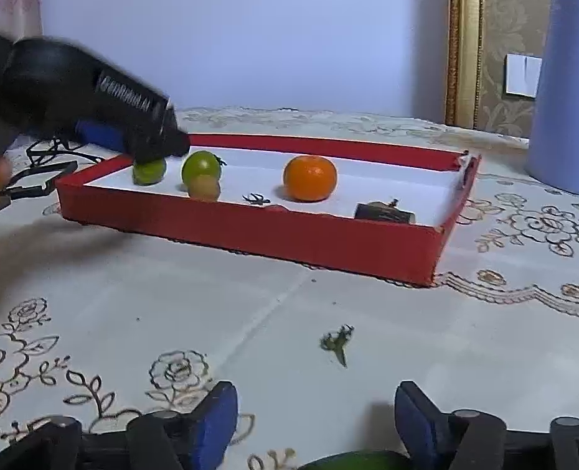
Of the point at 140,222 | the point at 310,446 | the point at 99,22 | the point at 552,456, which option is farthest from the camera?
the point at 99,22

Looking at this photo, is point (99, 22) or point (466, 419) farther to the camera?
point (99, 22)

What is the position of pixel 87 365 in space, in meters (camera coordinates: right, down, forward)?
(-0.094, 0.058, 0.194)

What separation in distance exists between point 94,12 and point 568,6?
50.23 inches

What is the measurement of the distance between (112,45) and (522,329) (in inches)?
53.23

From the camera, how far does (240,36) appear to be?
1.122m

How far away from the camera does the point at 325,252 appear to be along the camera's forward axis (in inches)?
10.47

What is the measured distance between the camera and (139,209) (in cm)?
32.3

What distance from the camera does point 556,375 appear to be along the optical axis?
172mm

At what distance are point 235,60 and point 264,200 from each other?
0.886m

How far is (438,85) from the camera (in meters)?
1.034

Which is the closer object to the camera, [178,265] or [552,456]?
[552,456]

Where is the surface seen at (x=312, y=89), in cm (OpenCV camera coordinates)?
(5.3, -36.6, 112.4)

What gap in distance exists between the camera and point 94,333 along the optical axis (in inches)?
8.58

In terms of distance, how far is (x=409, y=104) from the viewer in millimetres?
1071

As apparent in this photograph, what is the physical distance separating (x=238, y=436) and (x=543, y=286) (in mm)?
194

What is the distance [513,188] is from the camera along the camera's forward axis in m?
0.425
